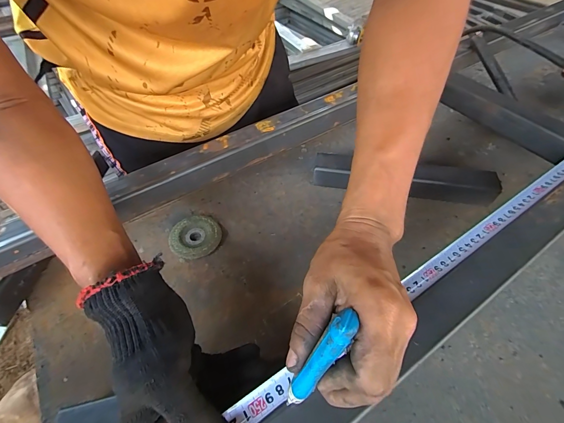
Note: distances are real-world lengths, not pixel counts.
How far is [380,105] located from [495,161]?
0.396 metres

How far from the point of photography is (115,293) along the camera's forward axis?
22.3 cm

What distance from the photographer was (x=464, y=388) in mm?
305

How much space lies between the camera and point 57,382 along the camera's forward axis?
30.7 cm

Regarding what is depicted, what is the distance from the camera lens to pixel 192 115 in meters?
0.404

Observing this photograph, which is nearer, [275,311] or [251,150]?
[275,311]

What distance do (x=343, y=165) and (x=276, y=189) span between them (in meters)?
0.112

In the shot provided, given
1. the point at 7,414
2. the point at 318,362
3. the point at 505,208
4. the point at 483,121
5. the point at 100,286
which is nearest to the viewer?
the point at 318,362

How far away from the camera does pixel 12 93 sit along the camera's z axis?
0.841 feet

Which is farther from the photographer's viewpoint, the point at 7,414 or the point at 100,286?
the point at 7,414

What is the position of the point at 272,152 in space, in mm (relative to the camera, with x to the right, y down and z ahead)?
(-14, -87, 434)

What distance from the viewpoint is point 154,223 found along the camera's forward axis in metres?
0.436

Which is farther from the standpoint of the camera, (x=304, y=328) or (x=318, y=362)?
(x=304, y=328)

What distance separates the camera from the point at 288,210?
1.480 feet

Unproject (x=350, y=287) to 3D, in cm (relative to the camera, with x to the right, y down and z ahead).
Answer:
(4.4, 4.9, 19.1)

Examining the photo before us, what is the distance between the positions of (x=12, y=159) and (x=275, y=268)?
286 mm

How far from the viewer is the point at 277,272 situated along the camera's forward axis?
0.389 m

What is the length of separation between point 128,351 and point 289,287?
201 mm

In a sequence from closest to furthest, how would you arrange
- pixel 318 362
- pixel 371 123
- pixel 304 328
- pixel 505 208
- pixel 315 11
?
1. pixel 318 362
2. pixel 304 328
3. pixel 371 123
4. pixel 505 208
5. pixel 315 11

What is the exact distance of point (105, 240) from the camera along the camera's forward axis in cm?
25.3

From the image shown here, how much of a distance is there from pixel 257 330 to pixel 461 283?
0.722 feet

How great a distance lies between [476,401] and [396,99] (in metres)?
0.306

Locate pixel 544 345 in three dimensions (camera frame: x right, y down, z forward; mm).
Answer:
(294, 151, 332)
